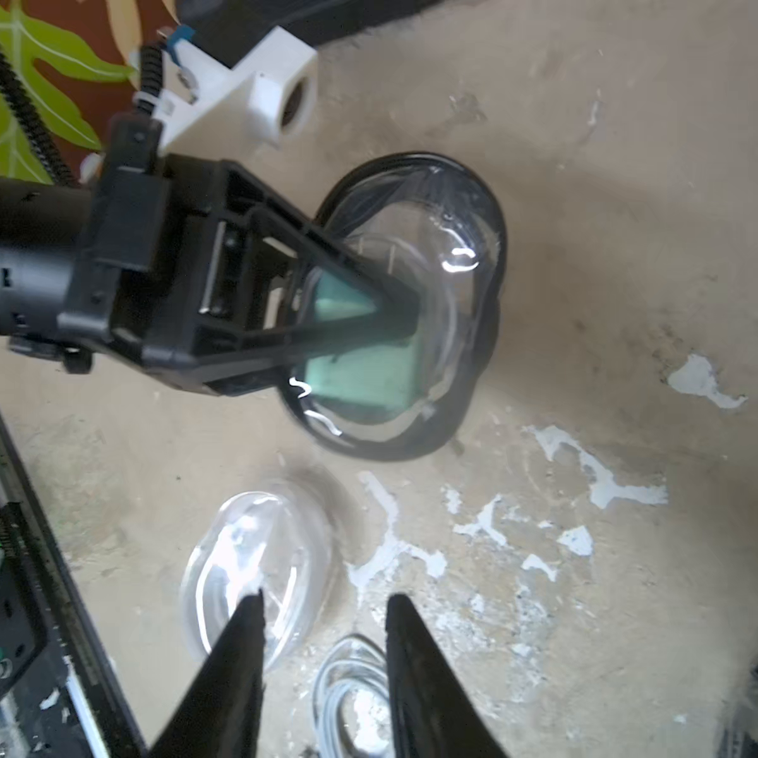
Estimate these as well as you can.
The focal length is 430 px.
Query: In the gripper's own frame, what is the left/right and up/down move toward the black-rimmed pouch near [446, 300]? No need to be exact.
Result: 0.04 m right, 0.04 m up
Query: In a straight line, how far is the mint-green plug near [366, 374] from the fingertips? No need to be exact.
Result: About 0.08 m
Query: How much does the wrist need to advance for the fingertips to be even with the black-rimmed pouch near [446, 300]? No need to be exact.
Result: About 0.09 m
